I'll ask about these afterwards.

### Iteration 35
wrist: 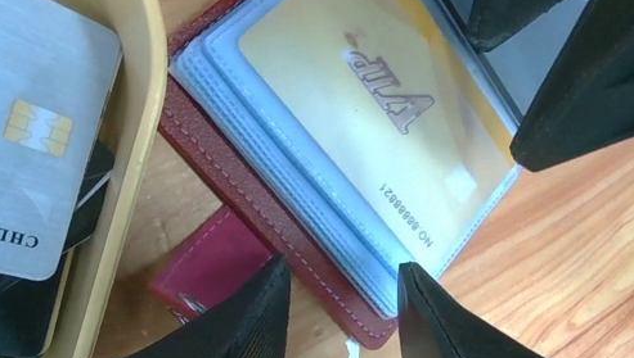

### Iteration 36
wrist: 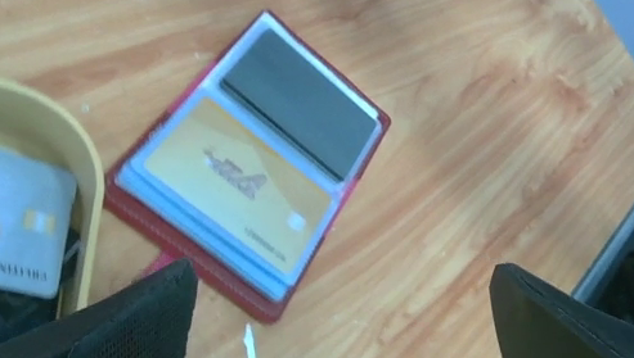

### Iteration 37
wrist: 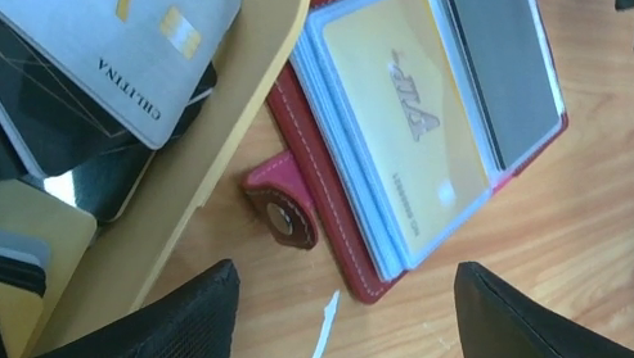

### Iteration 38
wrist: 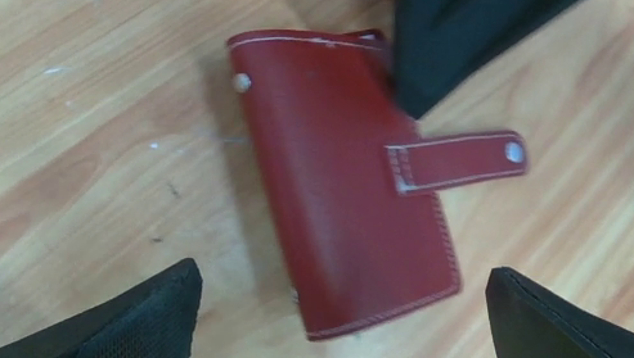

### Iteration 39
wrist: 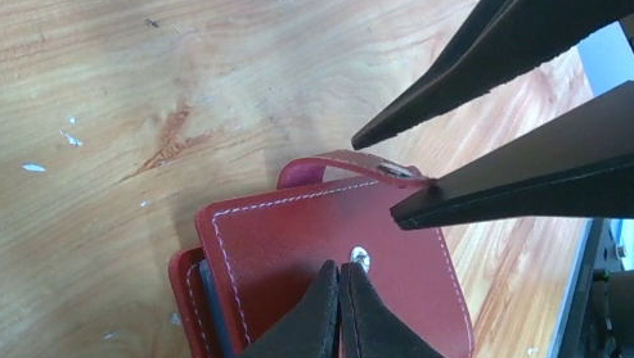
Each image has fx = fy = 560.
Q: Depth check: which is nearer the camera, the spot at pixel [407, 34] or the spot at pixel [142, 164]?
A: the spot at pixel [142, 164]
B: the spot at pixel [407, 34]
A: A
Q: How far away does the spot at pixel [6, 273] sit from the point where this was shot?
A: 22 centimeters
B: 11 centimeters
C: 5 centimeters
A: B
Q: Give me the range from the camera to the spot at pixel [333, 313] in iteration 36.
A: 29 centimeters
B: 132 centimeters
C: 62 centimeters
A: A
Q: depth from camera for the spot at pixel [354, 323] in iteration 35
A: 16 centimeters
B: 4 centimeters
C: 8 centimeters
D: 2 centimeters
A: A
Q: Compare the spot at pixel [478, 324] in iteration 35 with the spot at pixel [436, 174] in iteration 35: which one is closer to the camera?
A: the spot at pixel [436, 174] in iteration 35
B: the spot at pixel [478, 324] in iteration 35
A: B
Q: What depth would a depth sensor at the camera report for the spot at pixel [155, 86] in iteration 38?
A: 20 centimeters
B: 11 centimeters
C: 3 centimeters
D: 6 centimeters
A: A
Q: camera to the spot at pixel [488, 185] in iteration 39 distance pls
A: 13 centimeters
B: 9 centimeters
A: A
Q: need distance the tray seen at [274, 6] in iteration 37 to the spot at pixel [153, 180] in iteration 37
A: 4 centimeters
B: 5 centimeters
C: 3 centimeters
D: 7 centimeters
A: B
